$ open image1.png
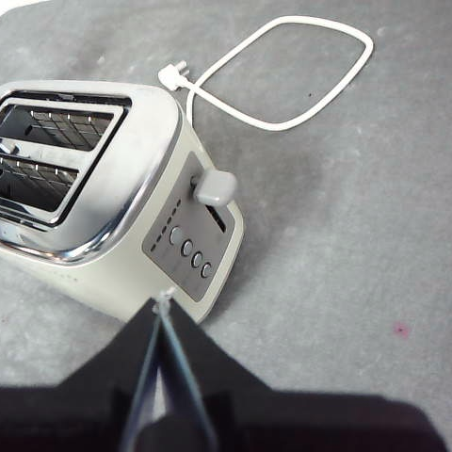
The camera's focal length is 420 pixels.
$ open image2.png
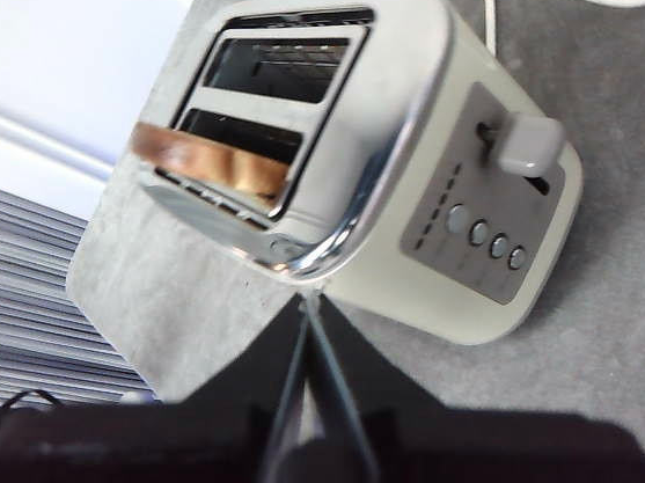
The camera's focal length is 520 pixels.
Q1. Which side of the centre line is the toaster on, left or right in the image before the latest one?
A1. left

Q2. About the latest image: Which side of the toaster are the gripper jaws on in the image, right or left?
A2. left

